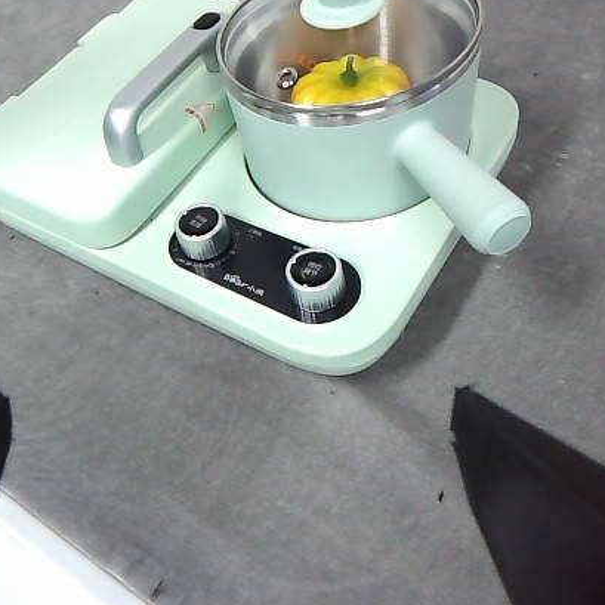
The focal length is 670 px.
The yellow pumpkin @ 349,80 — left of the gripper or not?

No.

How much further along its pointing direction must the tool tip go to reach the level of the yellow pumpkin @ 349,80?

About 33.0 cm.

